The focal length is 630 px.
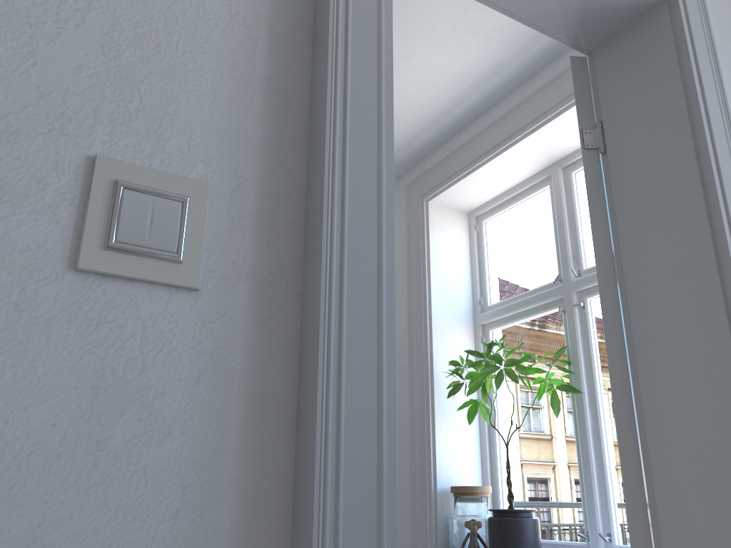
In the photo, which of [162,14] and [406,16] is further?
[406,16]

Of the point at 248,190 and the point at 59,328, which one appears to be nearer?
the point at 59,328

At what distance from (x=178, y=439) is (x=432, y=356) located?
2.78 meters

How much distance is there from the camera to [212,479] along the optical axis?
0.63 metres

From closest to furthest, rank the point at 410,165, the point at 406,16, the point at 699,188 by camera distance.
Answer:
the point at 699,188
the point at 406,16
the point at 410,165

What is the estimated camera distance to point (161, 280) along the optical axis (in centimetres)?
66

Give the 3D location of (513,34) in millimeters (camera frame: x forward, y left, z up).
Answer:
(2753, -644, 1064)

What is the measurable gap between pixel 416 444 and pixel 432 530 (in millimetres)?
429

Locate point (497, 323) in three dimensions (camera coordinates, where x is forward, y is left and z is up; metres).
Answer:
(3.44, -0.71, -0.24)

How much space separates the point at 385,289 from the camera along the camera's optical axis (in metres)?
0.75

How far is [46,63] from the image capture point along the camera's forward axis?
26.3 inches

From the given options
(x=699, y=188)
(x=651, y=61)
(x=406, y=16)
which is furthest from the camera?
(x=406, y=16)

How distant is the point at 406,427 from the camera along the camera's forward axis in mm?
3413

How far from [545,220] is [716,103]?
1.97 meters

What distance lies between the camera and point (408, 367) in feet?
11.4

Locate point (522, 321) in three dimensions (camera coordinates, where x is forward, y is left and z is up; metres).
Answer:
(3.30, -0.82, -0.22)

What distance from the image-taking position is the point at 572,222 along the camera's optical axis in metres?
3.09

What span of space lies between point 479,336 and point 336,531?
2951 millimetres

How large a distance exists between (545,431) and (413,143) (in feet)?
5.58

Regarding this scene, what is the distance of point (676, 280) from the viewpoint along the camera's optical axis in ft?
4.15

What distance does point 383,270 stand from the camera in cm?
75

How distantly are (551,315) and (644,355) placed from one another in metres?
1.87

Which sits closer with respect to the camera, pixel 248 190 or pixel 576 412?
pixel 248 190
